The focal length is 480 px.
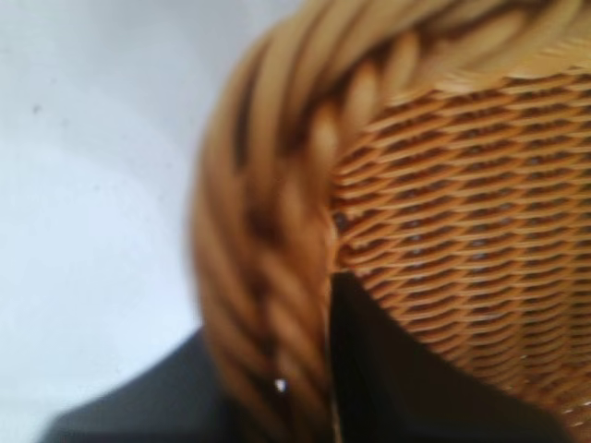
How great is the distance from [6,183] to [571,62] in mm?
173

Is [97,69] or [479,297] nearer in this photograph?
[97,69]

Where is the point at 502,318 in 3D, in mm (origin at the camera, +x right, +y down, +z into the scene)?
(74, 40, 176)

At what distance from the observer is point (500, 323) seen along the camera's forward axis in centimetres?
17.6

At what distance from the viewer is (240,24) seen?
14.3cm

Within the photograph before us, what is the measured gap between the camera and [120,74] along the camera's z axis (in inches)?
5.48

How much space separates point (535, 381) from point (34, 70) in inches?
8.12

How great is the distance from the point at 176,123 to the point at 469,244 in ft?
0.339

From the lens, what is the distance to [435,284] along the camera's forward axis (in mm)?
164

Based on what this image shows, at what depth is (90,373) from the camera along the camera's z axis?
0.168m

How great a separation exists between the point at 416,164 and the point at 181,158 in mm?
74

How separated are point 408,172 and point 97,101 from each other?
9.5 cm

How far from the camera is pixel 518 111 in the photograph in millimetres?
150

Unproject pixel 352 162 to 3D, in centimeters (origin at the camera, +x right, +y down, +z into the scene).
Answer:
(1.5, -1.4, 14.4)

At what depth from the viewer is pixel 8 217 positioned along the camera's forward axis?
0.473 feet

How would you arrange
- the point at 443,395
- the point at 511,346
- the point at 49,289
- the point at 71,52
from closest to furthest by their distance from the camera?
the point at 443,395 → the point at 71,52 → the point at 49,289 → the point at 511,346

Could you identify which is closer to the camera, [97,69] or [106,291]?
[97,69]

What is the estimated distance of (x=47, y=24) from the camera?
0.428ft

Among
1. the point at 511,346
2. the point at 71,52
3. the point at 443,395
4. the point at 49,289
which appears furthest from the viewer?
the point at 511,346

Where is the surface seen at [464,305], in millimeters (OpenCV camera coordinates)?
(58, 34, 170)

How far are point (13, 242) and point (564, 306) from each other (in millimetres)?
192

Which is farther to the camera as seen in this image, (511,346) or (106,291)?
(511,346)

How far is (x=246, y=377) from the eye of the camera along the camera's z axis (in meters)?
0.072
